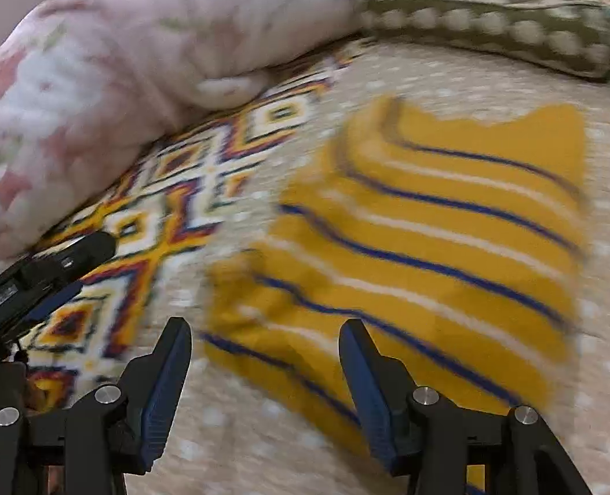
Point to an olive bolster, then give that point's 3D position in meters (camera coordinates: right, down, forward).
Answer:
(489,19), at (0.261, -0.298, 0.360)

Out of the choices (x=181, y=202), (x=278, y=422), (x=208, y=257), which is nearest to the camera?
(x=278, y=422)

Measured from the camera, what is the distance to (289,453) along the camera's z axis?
0.176m

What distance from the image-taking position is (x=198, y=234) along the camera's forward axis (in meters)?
0.312

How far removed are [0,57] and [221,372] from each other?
1.550 feet

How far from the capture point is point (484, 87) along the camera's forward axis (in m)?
0.363

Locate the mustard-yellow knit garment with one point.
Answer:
(419, 274)

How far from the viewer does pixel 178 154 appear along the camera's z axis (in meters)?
0.417

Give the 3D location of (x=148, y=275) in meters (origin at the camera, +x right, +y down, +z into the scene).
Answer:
(-0.139, 0.026, 0.296)

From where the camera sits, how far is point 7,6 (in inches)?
23.38

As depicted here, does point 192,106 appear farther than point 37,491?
Yes

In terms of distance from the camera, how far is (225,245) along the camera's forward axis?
290 mm

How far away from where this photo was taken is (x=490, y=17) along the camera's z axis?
356 millimetres

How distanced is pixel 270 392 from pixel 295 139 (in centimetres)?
26.4

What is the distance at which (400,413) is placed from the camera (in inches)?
2.95

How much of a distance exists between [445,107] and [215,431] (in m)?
0.376

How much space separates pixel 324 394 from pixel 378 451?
11.6 centimetres

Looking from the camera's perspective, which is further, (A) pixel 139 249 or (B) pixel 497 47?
(B) pixel 497 47

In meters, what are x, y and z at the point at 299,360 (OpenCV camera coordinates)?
(-0.002, 0.063, 0.193)
